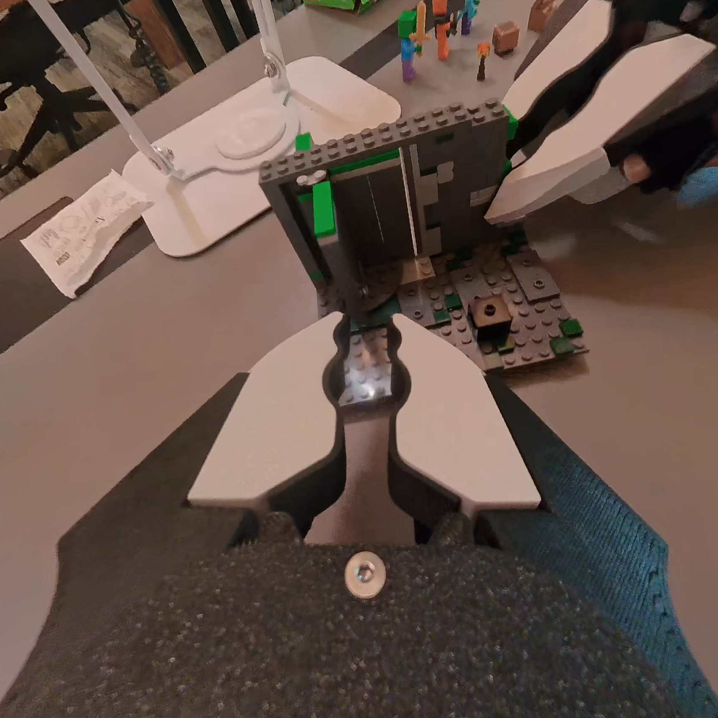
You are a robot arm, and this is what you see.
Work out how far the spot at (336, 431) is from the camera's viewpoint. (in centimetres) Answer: 7.8 centimetres
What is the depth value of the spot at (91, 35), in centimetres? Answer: 242.4 centimetres
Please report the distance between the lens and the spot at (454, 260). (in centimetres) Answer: 19.3 centimetres
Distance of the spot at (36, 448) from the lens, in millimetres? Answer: 214 millimetres
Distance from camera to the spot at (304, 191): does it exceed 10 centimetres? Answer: yes
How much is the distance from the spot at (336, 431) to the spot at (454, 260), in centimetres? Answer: 15.0 centimetres
